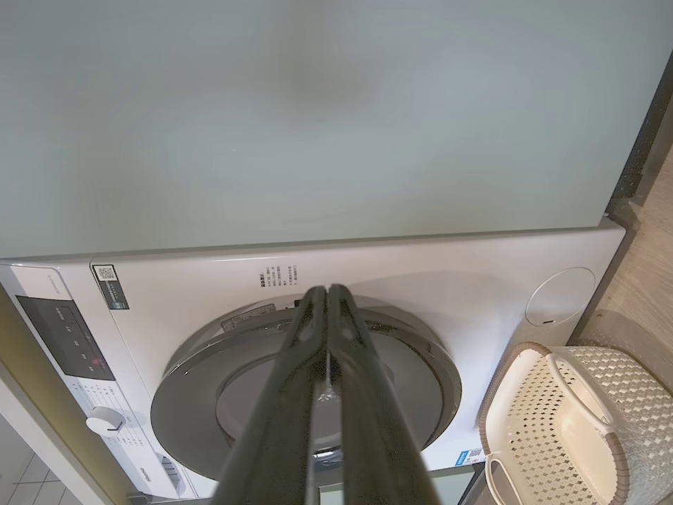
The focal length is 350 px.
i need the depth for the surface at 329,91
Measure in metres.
Approximately 0.317 m.
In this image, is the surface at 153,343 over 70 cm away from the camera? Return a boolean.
False
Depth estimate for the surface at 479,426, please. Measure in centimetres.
64.3 cm from the camera.
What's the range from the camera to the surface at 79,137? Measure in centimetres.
I'd estimate 30.3 cm.
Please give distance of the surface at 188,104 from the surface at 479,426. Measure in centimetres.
approx 70.0 cm
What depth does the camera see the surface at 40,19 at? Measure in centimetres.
I'd estimate 25.4 cm.
